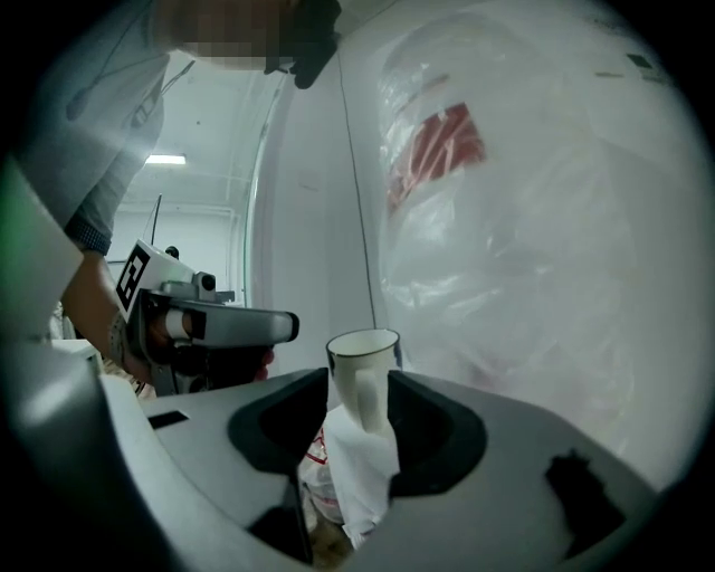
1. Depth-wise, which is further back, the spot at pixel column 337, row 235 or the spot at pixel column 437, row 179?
From the camera's viewpoint, the farther of the spot at pixel column 337, row 235 and the spot at pixel column 437, row 179 is the spot at pixel column 337, row 235.
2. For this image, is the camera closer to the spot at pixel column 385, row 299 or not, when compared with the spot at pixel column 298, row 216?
yes
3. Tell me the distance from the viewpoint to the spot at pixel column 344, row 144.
In this image, the depth of the spot at pixel column 344, row 144 is roughly 550 mm.
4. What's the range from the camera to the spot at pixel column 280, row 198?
Looking through the camera, the spot at pixel column 280, row 198 is about 566 mm away.
